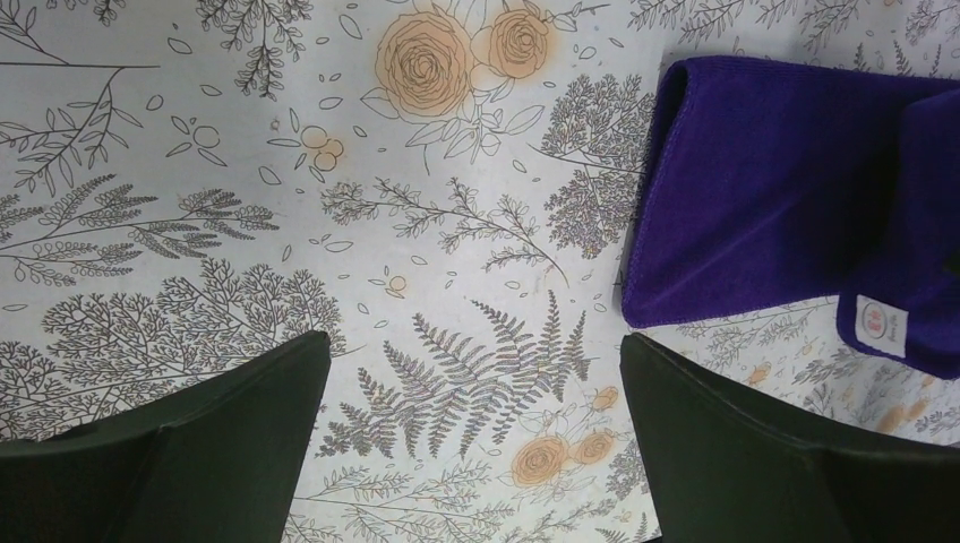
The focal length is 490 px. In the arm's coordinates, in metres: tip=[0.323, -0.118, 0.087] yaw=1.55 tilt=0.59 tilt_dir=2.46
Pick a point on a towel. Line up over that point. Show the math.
Towel: pixel (770, 204)
Where the gripper would land: (406, 251)
Offset right in the picture: about 0.215 m
Offset up in the picture: about 0.004 m
Picture right, in the arm's axes = (cos(yaw), sin(yaw)) = (cos(1.55), sin(1.55)) = (0.021, 1.000)
Picture up, in the arm's axes = (-sin(yaw), cos(yaw)) = (-1.000, 0.021)
Move = offset right * picture right + offset up * picture up = 0.215 * (0.021, 1.000) + 0.004 * (-1.000, 0.021) = (0.001, 0.215) m
Goal = tip + move = (0.323, -0.118) + (0.001, 0.215) = (0.324, 0.097) m
Length of the move = sqrt(0.001^2 + 0.215^2) = 0.215 m
Lined up before the move (within 0.02 m)? 0.215 >= 0.02, so no
